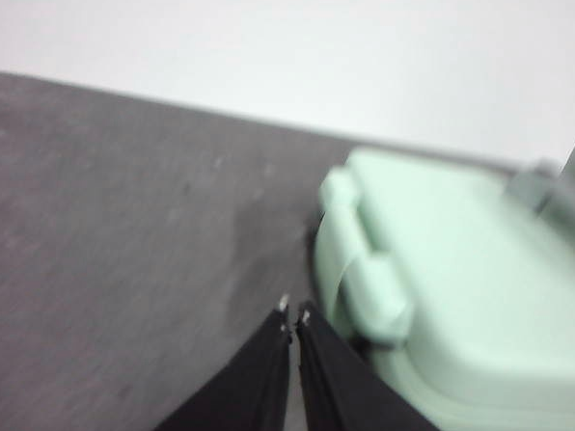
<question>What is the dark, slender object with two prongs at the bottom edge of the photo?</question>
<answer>It appears to be the gripper of the robot or hand-held device.</answer>
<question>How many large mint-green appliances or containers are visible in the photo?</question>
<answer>There is one large mint-green item visible.</answer>
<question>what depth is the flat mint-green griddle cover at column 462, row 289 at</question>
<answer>roughly 9.8 in</answer>
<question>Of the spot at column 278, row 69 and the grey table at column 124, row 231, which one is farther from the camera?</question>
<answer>the spot at column 278, row 69</answer>
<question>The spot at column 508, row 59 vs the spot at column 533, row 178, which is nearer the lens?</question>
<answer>the spot at column 533, row 178</answer>
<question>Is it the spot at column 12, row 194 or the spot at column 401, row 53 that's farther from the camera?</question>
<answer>the spot at column 401, row 53</answer>
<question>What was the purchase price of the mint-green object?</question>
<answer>The photo cannot show that.</answer>
